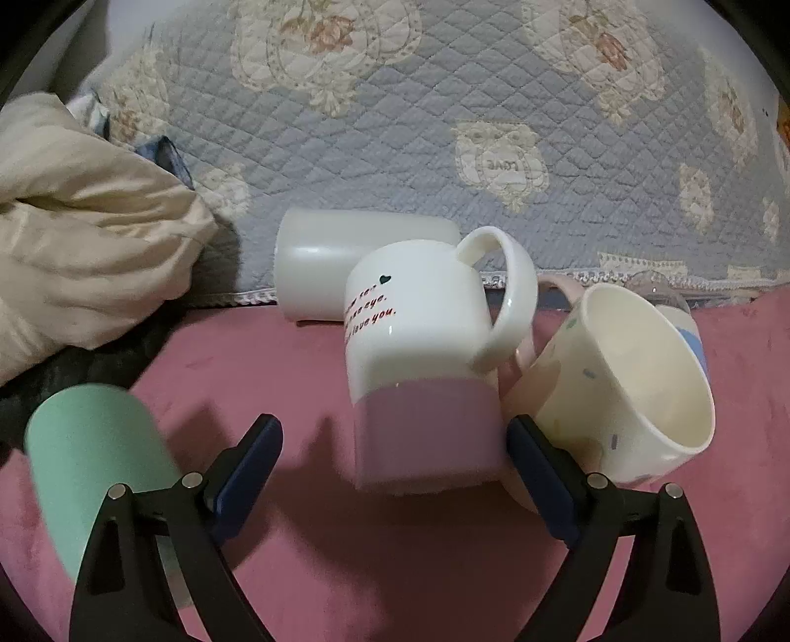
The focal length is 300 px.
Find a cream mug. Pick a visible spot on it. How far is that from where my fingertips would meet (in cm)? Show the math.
Where the fingertips would meet: at (397, 416), depth ≈ 12.9 cm
Cream mug: at (426, 350), depth ≈ 11.1 cm
Forward = object depth − fingertip depth = 11.1 − 12.9 = -1.8 cm
Right of the fingertips ≈ 1.0 cm
Down from the fingertips ≈ -3.0 cm
Total distance = √(forward² + right² + down²) = √((-1.8)² + 1.0² + (-3.0)²) = 3.6 cm
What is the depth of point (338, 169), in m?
0.248
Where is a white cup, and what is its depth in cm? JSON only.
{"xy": [319, 244], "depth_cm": 15.6}
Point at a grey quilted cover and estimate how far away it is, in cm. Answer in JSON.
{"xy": [580, 128], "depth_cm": 20.2}
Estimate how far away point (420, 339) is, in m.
0.113
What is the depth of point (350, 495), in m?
0.134
